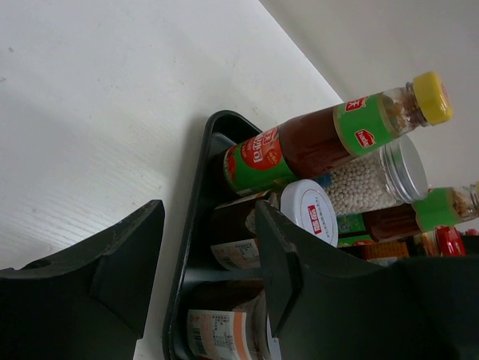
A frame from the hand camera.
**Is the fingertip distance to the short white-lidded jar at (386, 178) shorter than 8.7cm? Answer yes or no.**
no

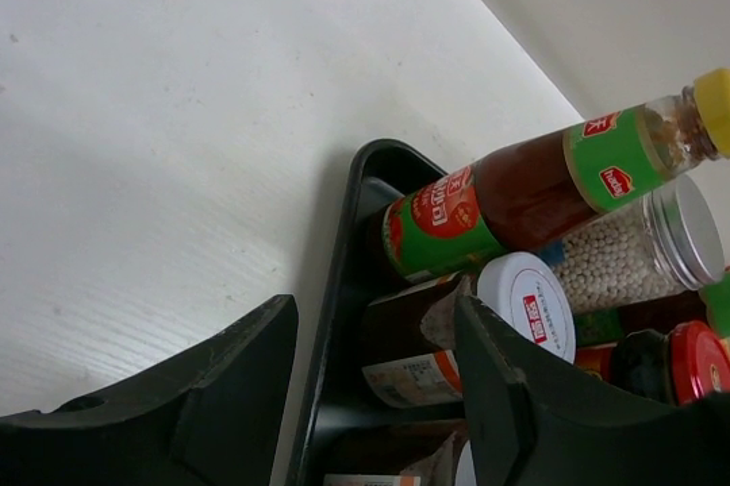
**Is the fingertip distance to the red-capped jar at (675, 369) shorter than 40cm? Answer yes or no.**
yes

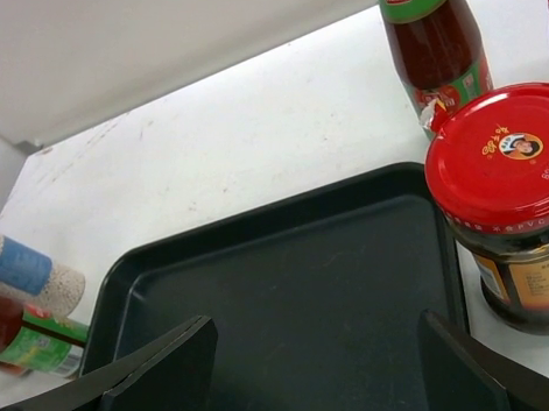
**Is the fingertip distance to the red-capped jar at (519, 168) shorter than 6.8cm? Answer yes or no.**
no

